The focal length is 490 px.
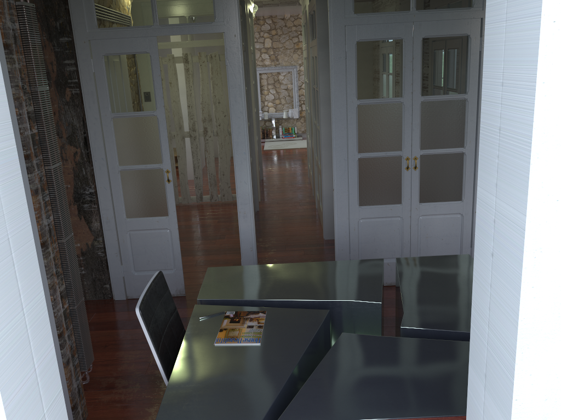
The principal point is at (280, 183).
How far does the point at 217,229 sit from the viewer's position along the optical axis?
589 cm

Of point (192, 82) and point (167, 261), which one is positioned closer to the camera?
point (167, 261)

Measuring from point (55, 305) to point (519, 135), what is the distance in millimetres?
2413

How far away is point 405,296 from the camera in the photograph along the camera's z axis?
2.66 m

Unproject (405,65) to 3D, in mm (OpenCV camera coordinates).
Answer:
(964, -911, 3752)

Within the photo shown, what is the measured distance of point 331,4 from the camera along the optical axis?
3634 millimetres

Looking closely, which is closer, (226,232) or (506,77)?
(506,77)

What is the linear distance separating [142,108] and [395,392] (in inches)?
112

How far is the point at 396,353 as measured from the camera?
85.2 inches

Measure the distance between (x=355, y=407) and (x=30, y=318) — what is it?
50.9 inches

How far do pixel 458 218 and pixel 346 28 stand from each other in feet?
5.98

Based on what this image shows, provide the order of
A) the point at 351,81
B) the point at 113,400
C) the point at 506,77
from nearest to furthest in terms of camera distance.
the point at 506,77 → the point at 113,400 → the point at 351,81

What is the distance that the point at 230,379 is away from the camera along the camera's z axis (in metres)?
2.04

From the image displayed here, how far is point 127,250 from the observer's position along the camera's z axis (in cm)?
412

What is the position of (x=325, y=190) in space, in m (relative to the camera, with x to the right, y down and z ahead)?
(0.49, 0.08, 5.23)

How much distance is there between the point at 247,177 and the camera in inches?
156

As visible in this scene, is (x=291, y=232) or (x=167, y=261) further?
(x=291, y=232)

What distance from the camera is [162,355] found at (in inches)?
88.8

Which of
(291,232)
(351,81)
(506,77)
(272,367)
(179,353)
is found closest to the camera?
(506,77)

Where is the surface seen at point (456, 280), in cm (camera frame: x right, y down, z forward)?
(102, 57, 281)

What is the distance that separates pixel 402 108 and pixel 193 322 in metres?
2.35

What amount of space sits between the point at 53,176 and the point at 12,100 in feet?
1.46

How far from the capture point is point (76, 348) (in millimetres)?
2738
